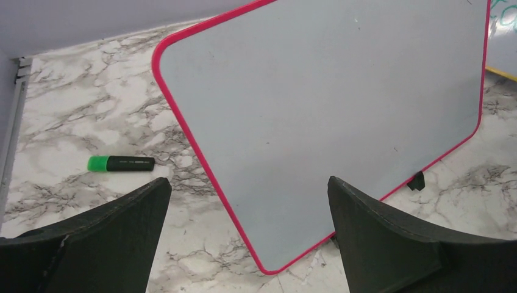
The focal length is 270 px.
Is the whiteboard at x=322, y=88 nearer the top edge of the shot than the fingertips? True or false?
True.
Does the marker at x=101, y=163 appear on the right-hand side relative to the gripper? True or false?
False
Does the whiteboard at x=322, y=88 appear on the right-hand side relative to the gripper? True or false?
True
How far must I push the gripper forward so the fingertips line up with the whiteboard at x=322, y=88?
Estimated 142 mm.
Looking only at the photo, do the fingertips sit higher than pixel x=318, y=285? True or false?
True.
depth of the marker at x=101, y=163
Looks like 427 mm.
